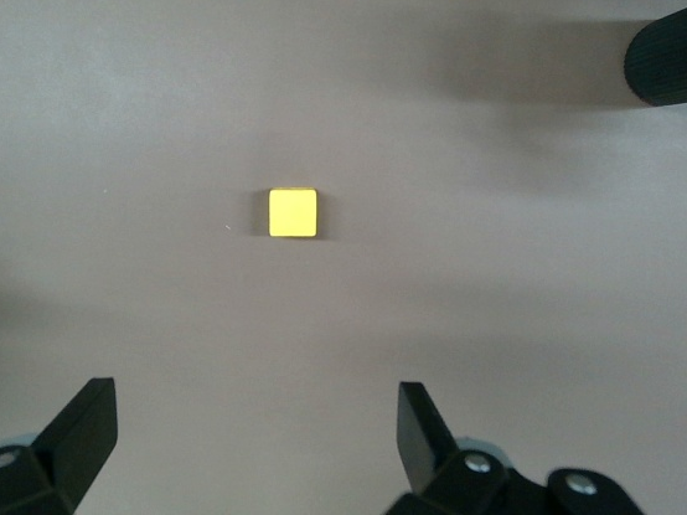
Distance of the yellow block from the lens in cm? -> Roughly 51.2 centimetres
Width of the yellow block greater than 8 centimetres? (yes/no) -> No
